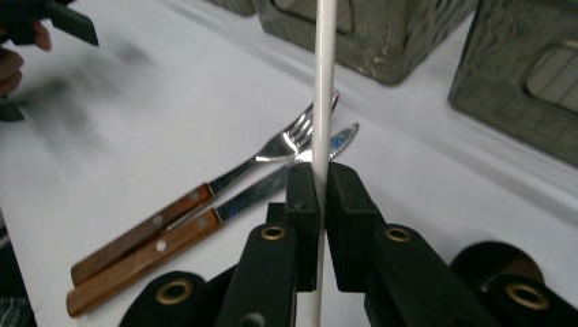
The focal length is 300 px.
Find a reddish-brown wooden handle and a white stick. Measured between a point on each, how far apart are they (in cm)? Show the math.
Reddish-brown wooden handle: at (147, 230), depth ≈ 18.1 cm
White stick: at (322, 40), depth ≈ 8.5 cm
Offset across the image ≈ 12.3 cm
Depth offset = 18.1 - 8.5 = 9.6 cm
Straight-line distance = √(offset across the image² + depth offset²) = √(12.3² + 9.6²) = 15.6 cm
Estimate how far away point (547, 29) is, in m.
0.119
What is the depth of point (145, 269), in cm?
16.9
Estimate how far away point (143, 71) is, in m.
0.297
